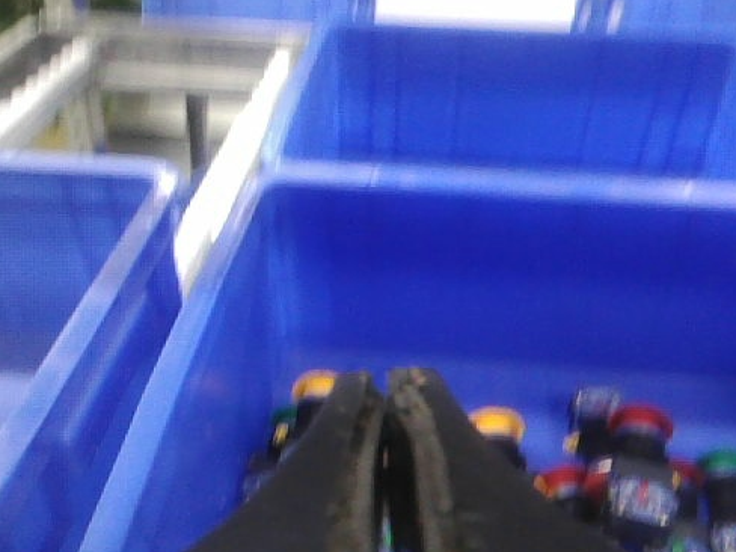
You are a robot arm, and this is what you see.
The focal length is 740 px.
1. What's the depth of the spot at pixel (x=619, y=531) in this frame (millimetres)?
421mm
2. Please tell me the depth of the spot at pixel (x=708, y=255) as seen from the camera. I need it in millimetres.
482mm
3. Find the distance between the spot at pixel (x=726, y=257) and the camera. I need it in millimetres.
481mm
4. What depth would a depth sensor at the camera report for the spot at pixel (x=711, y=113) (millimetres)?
743mm
